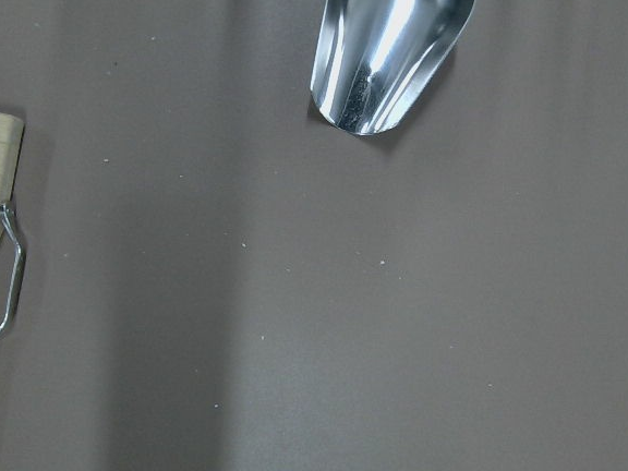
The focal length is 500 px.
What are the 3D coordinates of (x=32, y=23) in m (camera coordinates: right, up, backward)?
(-0.208, 0.156, -0.366)

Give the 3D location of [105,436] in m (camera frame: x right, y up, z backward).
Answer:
(-0.152, -0.147, -0.370)

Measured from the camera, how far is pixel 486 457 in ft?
1.238

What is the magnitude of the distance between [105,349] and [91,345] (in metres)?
0.011

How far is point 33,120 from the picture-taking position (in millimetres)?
367

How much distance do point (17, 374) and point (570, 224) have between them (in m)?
0.423

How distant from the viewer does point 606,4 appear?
0.377 metres

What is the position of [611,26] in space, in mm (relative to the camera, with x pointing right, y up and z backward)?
(225, 158, -378)

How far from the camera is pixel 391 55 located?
0.349 meters

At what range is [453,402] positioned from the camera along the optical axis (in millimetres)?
377

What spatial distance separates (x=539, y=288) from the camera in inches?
14.87

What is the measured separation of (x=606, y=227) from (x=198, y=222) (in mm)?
304

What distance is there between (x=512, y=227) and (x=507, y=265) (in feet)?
0.094

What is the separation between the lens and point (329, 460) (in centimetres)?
37.4

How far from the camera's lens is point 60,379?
14.52 inches

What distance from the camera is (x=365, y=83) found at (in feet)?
1.157

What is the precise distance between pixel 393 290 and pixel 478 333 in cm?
7.1

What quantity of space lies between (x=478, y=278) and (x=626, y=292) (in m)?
0.113
